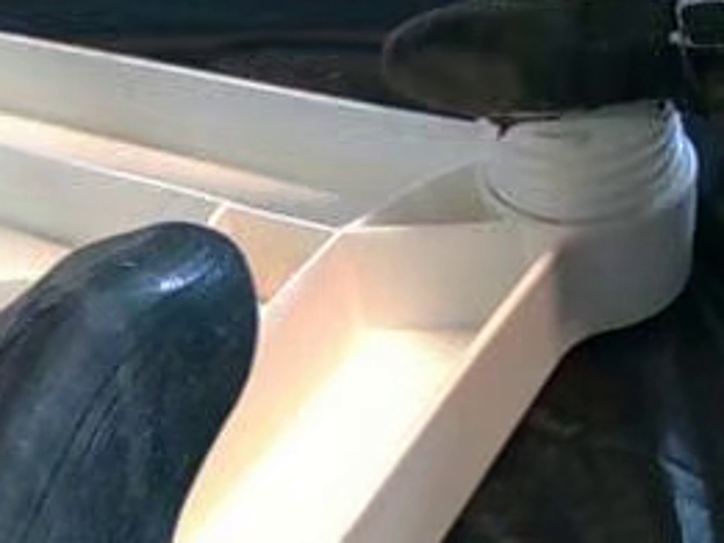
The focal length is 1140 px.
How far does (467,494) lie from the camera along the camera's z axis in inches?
9.20

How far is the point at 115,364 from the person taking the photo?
3.04 inches

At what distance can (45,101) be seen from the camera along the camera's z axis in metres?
0.375

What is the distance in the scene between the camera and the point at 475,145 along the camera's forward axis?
10.94 inches

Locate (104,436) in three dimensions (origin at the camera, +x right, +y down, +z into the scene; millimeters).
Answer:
(-16, 10, 75)

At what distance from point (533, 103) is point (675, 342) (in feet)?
0.228

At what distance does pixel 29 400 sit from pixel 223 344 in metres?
0.026

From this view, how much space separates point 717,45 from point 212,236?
0.464ft

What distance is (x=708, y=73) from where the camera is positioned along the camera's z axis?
213 mm

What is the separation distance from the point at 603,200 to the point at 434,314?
0.049 meters

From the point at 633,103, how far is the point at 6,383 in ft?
0.591

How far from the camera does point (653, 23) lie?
213 millimetres

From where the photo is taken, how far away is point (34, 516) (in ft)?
0.220

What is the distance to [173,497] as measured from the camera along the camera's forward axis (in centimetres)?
8.9

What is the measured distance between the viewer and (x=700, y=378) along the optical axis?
24.6 centimetres

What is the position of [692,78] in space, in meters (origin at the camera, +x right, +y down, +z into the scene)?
(0.066, -0.038, 0.216)

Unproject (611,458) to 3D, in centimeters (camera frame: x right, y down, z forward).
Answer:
(5.2, 3.8, 23.4)

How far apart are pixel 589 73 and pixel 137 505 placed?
160 mm
